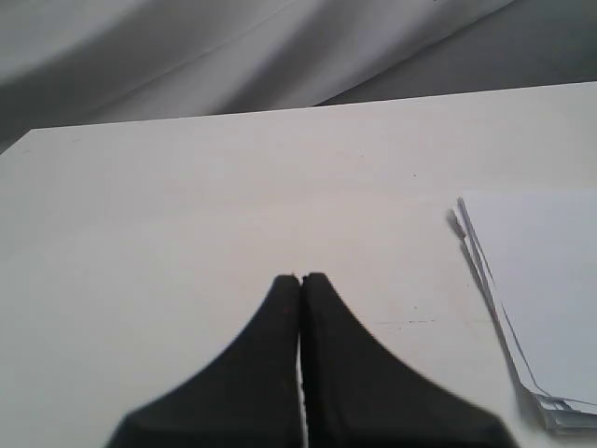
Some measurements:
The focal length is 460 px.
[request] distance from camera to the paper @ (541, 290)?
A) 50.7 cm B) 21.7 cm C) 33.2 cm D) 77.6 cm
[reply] C
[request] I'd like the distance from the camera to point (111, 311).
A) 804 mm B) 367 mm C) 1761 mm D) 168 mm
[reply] B
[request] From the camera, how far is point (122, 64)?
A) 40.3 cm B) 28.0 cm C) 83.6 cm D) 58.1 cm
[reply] C
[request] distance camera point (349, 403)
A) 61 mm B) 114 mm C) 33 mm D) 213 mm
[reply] A
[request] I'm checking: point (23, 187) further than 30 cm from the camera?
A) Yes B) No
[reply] A
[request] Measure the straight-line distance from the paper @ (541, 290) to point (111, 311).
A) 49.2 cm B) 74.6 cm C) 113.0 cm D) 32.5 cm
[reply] D
